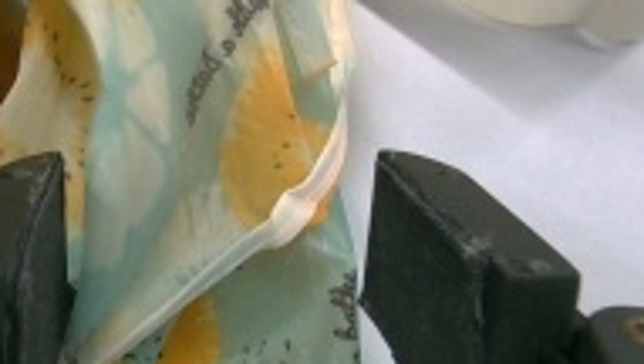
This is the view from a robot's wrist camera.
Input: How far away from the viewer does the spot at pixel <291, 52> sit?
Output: That's 5.2 in.
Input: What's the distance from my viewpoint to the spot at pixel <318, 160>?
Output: I'd estimate 5.0 in.
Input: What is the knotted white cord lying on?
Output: The cord is lying on the teal item with the fruit print.
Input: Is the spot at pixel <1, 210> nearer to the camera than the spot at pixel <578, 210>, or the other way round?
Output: That would be the spot at pixel <1, 210>.
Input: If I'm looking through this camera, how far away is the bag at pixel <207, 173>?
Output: Around 5.0 in.
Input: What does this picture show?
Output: It shows a close-up of a teal, fruit-patterned item with a knotted white cord, seen between the two black jaws of a gripper.
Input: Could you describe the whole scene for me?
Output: A pale teal item printed with yellow fruit slices and dark handwriting-style lettering lies on a white surface, with a knotted white cord across it. Two black gripper jaws reach in from the left and right. Part of a pale, rounded object shows at the top right.
